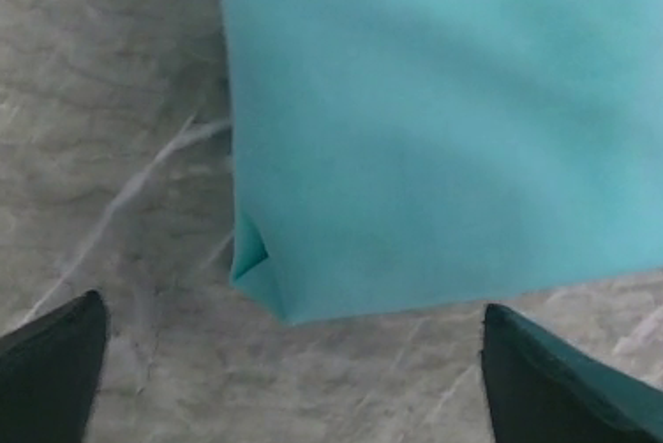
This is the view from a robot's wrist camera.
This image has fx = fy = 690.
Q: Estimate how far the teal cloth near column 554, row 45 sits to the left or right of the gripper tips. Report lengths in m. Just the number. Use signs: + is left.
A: -0.068
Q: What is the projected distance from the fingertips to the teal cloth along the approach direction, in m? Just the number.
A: 0.075
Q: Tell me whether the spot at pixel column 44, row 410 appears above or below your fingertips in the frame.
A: below
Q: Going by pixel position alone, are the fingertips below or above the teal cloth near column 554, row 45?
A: below
